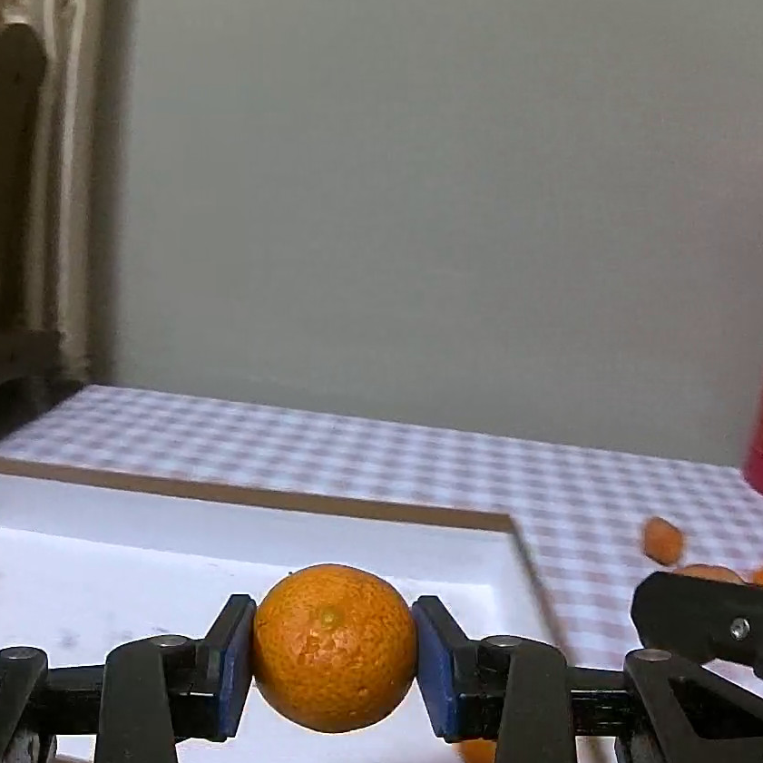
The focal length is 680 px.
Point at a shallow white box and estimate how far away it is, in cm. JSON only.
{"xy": [75, 564], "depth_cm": 35.4}
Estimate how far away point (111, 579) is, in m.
0.344
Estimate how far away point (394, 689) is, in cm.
13.1
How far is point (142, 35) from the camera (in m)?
0.630
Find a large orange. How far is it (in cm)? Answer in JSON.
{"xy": [333, 650], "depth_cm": 12.9}
